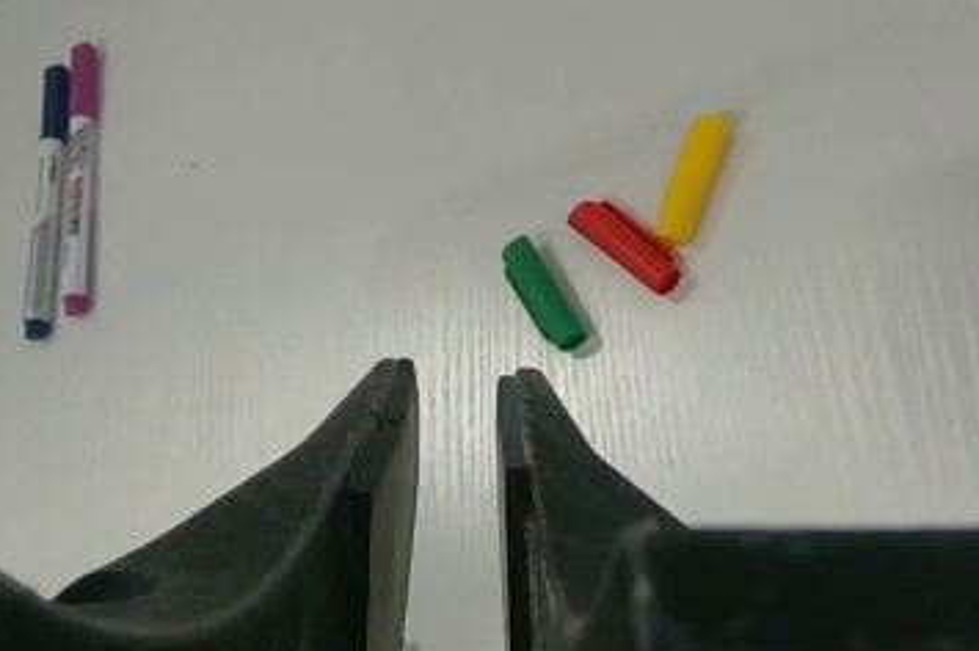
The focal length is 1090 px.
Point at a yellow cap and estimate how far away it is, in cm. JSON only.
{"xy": [704, 147], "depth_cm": 33.9}
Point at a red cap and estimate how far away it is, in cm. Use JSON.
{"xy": [605, 224], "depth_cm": 34.7}
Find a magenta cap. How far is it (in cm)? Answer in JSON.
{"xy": [84, 59], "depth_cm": 53.0}
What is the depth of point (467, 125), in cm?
40.1
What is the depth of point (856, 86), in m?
0.328
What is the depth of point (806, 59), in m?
0.340
